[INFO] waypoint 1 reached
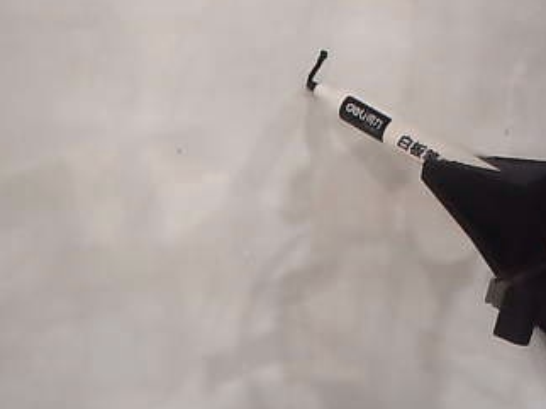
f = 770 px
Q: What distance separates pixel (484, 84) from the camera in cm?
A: Approx. 45 centimetres
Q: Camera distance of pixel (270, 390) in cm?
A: Approx. 43 centimetres
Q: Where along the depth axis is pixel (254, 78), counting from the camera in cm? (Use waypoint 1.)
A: Approx. 38 centimetres
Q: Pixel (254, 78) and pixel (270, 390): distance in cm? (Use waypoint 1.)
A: Approx. 17 centimetres
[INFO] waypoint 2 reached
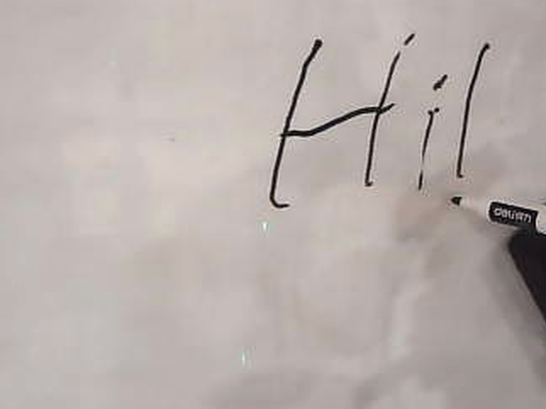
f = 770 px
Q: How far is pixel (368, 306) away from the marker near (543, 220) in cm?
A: Approx. 11 centimetres
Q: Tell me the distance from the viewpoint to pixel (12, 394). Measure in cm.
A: Approx. 36 centimetres
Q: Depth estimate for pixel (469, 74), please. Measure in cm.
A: Approx. 44 centimetres
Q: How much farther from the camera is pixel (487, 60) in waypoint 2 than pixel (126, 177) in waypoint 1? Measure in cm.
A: 8 centimetres
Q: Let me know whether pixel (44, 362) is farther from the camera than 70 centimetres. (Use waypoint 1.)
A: No
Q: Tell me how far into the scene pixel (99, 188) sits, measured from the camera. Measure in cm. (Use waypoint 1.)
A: Approx. 36 centimetres
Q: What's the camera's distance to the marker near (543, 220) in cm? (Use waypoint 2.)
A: Approx. 41 centimetres
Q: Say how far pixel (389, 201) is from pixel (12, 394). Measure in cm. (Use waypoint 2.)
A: Approx. 22 centimetres
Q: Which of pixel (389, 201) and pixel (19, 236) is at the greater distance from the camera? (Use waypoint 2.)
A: Pixel (389, 201)
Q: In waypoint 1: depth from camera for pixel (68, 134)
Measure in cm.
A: Approx. 35 centimetres
